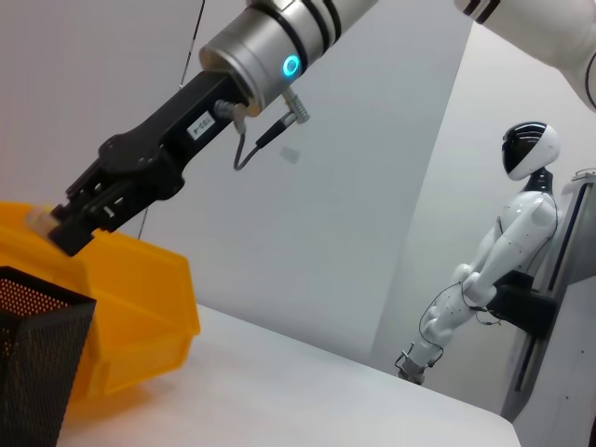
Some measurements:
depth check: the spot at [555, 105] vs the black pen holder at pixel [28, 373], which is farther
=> The spot at [555, 105] lies farther out.
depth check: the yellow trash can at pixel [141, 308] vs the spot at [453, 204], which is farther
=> The spot at [453, 204] lies farther out.
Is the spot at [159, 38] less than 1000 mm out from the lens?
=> Yes
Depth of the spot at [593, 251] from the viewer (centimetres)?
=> 186.8 cm.
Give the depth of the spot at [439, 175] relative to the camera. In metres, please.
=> Roughly 2.486 m from the viewpoint.
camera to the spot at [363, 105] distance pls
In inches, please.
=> About 33.3 in from the camera.
